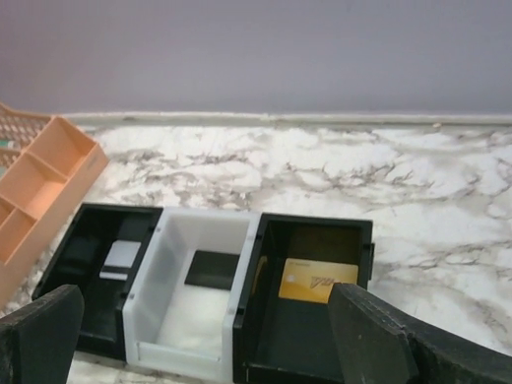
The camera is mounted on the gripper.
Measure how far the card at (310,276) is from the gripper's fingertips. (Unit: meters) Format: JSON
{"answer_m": 0.369}
